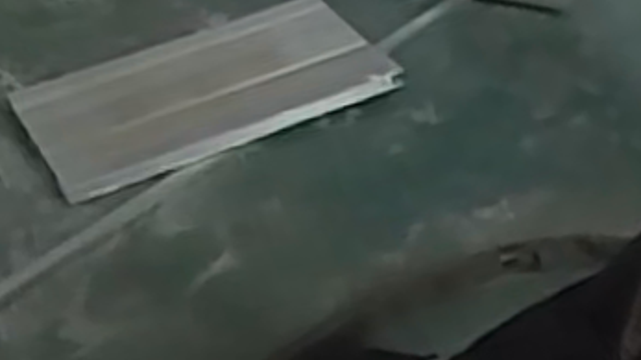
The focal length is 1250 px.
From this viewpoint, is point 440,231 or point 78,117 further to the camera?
point 78,117

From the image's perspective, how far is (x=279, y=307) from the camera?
137.9 centimetres

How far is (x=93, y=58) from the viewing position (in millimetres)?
1736

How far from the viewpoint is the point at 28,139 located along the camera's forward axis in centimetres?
162.1

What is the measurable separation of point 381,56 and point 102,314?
54.9cm

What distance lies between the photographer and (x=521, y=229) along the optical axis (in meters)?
1.438

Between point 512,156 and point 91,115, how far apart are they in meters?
0.541

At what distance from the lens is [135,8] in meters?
1.875

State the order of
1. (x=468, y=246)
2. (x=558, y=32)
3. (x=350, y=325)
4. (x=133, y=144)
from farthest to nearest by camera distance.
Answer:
(x=558, y=32) → (x=133, y=144) → (x=468, y=246) → (x=350, y=325)

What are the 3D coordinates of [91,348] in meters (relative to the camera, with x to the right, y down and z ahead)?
(-0.243, 0.178, 1.325)

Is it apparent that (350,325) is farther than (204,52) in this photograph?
No

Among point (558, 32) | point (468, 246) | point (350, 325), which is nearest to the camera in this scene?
point (350, 325)

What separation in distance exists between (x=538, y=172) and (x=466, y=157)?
0.091 meters

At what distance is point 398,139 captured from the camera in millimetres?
1593

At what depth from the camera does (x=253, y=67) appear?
5.514 feet

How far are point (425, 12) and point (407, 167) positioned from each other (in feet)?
1.222

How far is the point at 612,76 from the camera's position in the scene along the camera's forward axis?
5.487 feet

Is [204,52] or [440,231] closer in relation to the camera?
[440,231]

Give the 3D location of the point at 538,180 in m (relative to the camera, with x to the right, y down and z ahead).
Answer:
(0.265, 0.000, 1.524)

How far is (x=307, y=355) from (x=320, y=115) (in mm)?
478

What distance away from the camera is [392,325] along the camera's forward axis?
129.2cm

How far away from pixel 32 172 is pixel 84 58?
0.782 ft

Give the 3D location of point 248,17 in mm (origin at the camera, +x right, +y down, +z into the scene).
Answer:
(-102, -230, 1785)
